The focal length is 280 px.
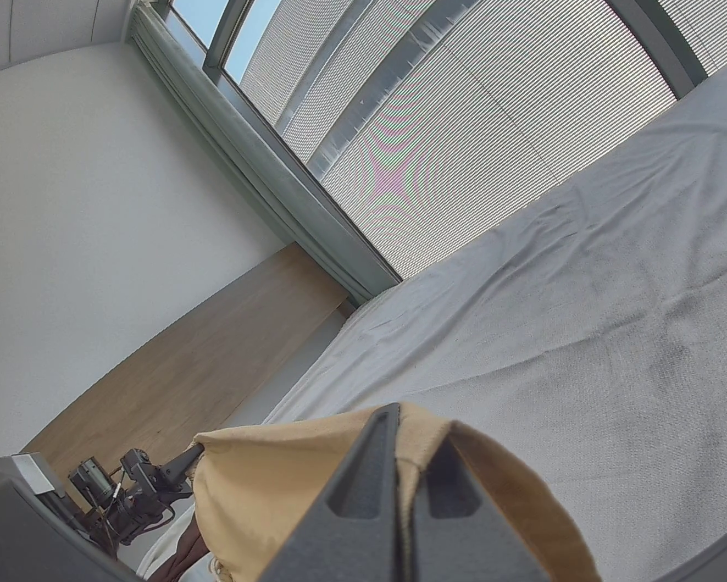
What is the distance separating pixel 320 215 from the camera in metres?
1.25

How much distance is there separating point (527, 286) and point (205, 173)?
1589mm

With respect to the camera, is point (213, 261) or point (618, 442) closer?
point (618, 442)

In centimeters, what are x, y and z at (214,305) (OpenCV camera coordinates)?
(-59.3, 6.5, 108.8)

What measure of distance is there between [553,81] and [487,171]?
0.39 metres

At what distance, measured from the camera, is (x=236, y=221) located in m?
1.37

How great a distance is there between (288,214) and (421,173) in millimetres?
651

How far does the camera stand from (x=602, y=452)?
152 mm

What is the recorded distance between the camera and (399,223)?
121.3cm

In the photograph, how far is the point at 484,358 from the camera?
367 millimetres

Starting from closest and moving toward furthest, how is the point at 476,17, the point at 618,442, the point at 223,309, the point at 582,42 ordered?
the point at 618,442, the point at 582,42, the point at 476,17, the point at 223,309

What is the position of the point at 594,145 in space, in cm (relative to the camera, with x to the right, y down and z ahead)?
(74.0, -45.8, 66.3)

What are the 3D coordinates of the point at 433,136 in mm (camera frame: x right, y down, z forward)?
(252, -569, 938)

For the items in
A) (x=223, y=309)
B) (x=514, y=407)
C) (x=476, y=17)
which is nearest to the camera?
(x=514, y=407)

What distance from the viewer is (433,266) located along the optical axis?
104.0 cm

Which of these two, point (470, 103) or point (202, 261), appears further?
point (202, 261)

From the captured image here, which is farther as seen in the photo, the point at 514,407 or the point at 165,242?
the point at 165,242

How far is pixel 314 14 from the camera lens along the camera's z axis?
2.884 ft

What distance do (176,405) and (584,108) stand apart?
5.431 ft

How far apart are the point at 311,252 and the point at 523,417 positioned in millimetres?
1254

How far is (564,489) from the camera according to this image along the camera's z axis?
0.512 feet

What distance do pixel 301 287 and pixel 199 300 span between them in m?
0.46

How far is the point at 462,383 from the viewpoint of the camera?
0.37m
